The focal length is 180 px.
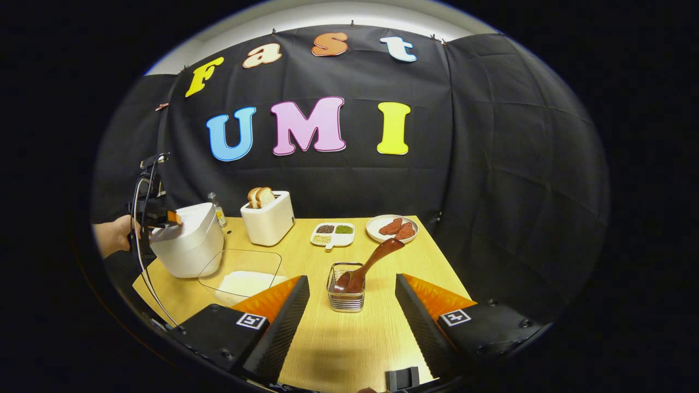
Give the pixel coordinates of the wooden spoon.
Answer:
(368, 265)

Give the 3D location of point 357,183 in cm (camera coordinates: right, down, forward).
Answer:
(3.3, -9.8, 88.1)

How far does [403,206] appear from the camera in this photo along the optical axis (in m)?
0.958

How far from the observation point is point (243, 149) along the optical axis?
735mm

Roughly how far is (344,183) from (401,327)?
743 mm

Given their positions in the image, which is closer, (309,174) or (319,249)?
(319,249)

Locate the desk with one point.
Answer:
[338,338]

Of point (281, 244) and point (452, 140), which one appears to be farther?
point (452, 140)

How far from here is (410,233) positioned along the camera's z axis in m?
0.612

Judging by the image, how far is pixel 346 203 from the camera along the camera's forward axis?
0.912 metres

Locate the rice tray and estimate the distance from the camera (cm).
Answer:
(243, 275), 38.9 cm

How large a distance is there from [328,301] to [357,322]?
96 millimetres

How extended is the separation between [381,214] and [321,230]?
0.407 meters

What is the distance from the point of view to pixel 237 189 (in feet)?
2.654

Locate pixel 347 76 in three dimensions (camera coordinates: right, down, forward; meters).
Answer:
(-0.020, -0.713, 0.675)

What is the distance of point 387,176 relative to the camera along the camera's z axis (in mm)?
886

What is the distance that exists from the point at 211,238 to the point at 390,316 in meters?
0.548

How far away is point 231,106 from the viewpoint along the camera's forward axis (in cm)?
63.1

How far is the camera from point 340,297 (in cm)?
29.7

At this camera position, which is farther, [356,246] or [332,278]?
[356,246]

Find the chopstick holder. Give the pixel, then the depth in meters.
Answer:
(345,292), 0.299 meters

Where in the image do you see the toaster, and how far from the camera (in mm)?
[268,219], 548 mm
